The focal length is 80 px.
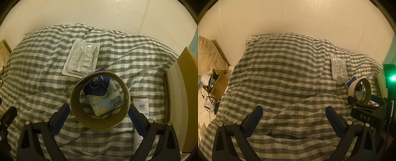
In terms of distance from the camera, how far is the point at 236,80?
17.7 cm

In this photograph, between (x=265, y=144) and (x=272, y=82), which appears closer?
(x=265, y=144)

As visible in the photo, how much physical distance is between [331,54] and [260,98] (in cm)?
25.3

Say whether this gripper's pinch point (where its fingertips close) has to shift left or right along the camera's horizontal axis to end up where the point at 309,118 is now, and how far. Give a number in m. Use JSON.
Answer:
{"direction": "right", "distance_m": 0.027}

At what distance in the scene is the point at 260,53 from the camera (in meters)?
0.18

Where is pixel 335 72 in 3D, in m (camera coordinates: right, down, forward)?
(0.121, -0.033, 0.202)

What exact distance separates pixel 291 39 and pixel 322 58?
0.361 feet

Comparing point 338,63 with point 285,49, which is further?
point 338,63

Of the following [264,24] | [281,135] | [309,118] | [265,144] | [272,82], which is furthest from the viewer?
[264,24]

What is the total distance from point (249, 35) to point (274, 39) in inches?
7.91

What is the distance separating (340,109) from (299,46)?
19.9cm

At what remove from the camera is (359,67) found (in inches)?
8.34

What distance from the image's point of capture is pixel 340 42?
267 mm

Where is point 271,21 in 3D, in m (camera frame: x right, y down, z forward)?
(-0.095, -0.258, 0.226)

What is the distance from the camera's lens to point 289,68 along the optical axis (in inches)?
7.09

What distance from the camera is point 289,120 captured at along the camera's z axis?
130 mm

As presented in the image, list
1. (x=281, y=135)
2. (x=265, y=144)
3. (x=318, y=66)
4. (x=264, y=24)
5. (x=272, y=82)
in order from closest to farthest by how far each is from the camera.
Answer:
(x=265, y=144) → (x=281, y=135) → (x=272, y=82) → (x=318, y=66) → (x=264, y=24)

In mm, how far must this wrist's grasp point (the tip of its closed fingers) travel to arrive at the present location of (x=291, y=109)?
20

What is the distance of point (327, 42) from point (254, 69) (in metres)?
0.26

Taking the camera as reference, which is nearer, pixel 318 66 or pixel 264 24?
pixel 318 66

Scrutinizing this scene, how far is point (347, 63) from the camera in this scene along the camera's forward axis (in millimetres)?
221

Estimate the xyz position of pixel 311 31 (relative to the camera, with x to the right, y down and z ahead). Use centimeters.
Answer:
(7.0, -21.8, 25.2)

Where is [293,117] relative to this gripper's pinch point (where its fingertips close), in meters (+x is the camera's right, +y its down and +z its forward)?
(-0.002, 0.028, 0.005)

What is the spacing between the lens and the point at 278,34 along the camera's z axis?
0.713ft

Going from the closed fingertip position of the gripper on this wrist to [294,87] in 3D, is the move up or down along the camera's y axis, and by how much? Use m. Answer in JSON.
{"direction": "up", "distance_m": 0.026}

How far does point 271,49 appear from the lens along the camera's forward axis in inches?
7.25

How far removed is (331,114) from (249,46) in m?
0.32
